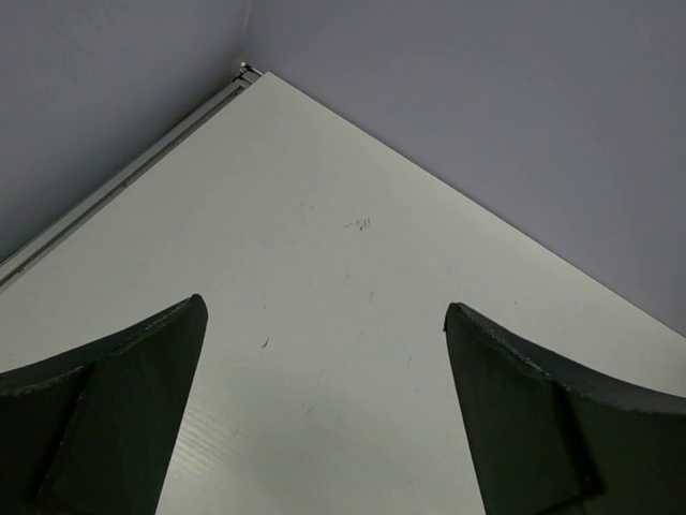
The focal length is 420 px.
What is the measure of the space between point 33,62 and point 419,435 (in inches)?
18.99

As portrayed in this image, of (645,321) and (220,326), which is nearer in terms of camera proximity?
(220,326)

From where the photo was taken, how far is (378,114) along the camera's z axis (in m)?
0.638

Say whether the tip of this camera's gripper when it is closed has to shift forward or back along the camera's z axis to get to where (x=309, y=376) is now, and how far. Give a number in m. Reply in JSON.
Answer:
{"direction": "forward", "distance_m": 0.276}

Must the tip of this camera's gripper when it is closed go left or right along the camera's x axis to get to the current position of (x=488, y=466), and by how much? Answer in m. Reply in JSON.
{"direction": "right", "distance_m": 0.043}

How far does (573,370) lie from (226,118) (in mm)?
567

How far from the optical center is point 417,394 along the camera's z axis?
0.460 m

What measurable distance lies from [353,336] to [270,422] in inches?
5.09

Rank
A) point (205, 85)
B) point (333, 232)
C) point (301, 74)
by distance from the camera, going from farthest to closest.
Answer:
1. point (301, 74)
2. point (205, 85)
3. point (333, 232)

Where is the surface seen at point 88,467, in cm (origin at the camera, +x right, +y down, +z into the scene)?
(-5.0, 4.1, 8.2)

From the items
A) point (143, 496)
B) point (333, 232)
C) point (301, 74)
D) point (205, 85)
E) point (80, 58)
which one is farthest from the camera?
point (301, 74)

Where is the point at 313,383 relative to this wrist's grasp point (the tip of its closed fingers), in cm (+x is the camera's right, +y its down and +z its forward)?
(-2.2, 10.7, 27.4)

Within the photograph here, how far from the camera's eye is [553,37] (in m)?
0.481

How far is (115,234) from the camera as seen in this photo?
16.85 inches

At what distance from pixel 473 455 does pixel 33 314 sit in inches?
15.46

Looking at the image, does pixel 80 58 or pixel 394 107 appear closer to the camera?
pixel 80 58

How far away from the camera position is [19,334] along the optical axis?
0.352 m

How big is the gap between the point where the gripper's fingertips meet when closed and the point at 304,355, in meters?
0.299

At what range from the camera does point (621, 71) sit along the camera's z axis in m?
0.478

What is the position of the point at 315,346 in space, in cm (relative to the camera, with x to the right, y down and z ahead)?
(-2.7, 9.1, 44.6)

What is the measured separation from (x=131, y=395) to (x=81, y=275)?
35.7 cm

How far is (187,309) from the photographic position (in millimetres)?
132

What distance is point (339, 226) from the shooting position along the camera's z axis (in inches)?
21.33

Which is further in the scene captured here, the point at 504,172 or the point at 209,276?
the point at 504,172

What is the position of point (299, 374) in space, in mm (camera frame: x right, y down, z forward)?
(-42, 115, 423)

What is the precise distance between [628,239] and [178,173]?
63.7cm

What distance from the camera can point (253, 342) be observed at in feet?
1.387
